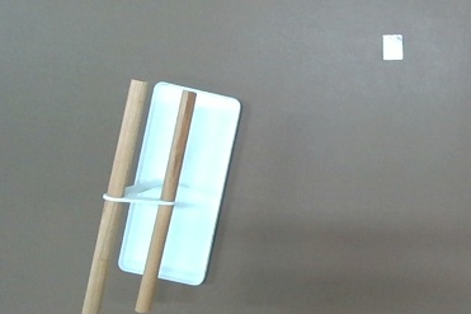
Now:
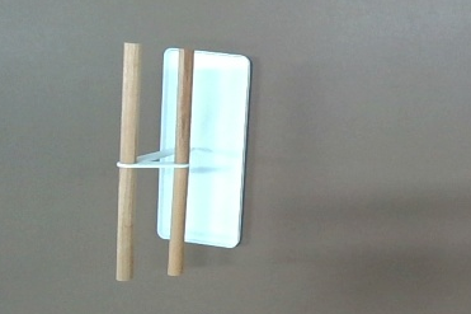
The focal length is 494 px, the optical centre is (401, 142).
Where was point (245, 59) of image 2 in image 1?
[237, 102]
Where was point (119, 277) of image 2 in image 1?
[86, 312]
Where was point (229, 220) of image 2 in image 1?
[196, 257]
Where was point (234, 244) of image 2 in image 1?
[198, 282]
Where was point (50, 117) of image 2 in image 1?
[18, 134]
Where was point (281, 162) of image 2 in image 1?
[258, 204]
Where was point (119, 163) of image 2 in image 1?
[106, 196]
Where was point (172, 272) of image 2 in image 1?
[139, 309]
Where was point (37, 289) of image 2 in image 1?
out of view
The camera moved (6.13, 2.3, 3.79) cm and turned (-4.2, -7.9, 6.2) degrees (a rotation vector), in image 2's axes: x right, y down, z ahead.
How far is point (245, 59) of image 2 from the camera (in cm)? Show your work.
In image 1: (237, 102)
Lens distortion: small
Without the rotation = (237, 102) rotated by (4.2, 7.9, -6.2) degrees = (304, 81)
Shift in x = 304 - 245 = 59 px
Pixels from centre = 304 - 401 = -97 px
Depth = (focal length * move right - pixels from centre * move ahead) / shift = (494 * 6.13 - (-97) * 3.79) / 59 = (3028.22 - (-367.63)) / 59 = 3395.85 / 59 = 57.6 cm
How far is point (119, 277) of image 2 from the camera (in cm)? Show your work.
In image 1: (86, 312)
Lens distortion: small
Without the rotation = (86, 312) rotated by (4.2, 7.9, -6.2) degrees = (196, 288)
Shift in x = 196 - 119 = 77 px
Pixels from centre = 196 - 401 = -205 px
Depth = (focal length * move right - pixels from centre * move ahead) / shift = (494 * 6.13 - (-205) * 3.79) / 77 = (3028.22 - (-776.95)) / 77 = 3805.17 / 77 = 49.4 cm
